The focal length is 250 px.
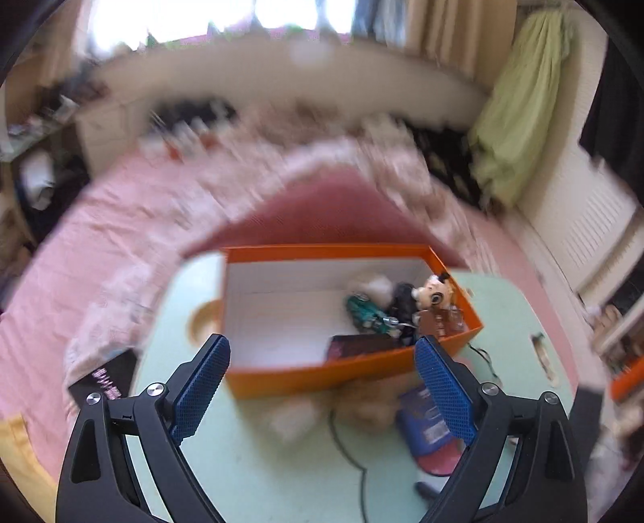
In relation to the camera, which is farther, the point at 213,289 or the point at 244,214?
the point at 244,214

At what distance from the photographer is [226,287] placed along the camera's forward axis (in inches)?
9.72

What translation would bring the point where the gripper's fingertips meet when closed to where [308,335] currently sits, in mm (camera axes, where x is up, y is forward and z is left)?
(-31, 114, 11)

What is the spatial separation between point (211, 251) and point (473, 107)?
1.522 metres

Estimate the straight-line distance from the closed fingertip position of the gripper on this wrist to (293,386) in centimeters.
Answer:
7.4

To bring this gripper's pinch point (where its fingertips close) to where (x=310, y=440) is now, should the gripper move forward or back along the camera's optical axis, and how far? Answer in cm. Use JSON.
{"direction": "forward", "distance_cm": 3.7}

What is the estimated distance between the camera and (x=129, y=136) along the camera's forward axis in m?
0.785

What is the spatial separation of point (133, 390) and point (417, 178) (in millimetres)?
798

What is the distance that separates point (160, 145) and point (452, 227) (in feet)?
4.123

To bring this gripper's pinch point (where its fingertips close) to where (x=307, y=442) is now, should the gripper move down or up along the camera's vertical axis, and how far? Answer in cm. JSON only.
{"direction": "down", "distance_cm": 10.6}

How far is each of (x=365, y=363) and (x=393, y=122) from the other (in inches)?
50.00

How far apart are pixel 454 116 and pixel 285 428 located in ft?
5.071

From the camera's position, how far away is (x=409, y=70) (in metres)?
0.900

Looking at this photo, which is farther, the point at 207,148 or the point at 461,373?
the point at 207,148

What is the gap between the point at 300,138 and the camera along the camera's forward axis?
89.8cm

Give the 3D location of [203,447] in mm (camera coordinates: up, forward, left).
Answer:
(-143, 144, 95)

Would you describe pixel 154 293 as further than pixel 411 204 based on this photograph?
No

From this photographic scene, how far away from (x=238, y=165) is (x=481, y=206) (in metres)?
1.013

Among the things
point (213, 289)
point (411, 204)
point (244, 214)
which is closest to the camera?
point (213, 289)

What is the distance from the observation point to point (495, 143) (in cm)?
75.2

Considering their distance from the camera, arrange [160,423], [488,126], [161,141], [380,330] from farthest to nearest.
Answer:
[161,141] → [488,126] → [380,330] → [160,423]

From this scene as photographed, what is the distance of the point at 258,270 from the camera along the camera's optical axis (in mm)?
248

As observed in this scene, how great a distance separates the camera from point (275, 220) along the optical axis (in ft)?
1.119

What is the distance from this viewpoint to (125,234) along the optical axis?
1.684ft

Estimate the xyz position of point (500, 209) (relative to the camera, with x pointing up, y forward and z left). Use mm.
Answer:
(302, 957, -896)

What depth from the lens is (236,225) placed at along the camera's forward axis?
0.339 metres

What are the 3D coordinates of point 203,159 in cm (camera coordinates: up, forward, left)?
(45.2, 85.0, 47.4)
